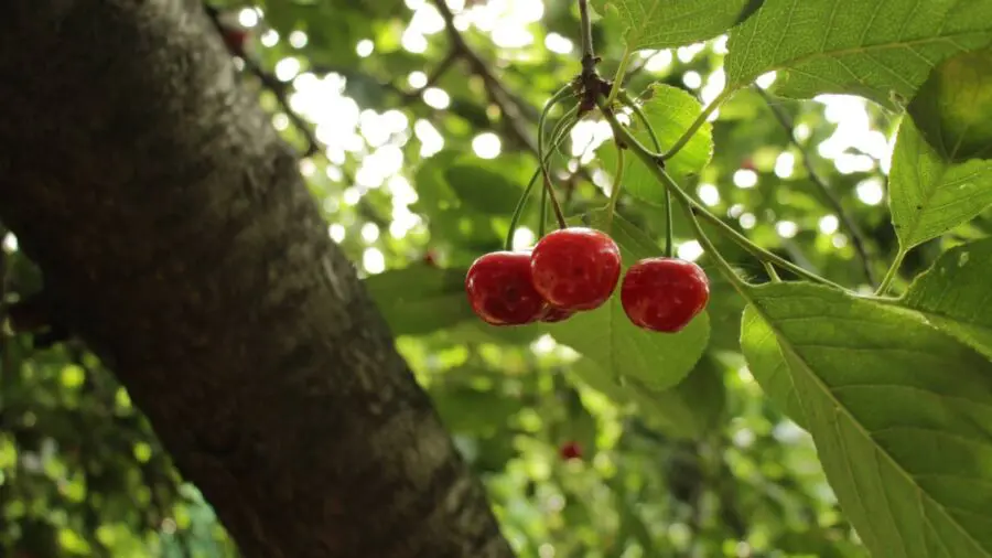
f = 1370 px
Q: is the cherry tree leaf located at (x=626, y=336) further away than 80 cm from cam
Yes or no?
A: no
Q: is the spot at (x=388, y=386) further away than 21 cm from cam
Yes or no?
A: yes
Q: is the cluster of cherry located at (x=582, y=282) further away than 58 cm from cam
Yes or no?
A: no
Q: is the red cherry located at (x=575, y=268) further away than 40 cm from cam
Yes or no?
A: no
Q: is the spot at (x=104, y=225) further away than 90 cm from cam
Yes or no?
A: no
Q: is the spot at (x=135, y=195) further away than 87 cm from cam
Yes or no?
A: no
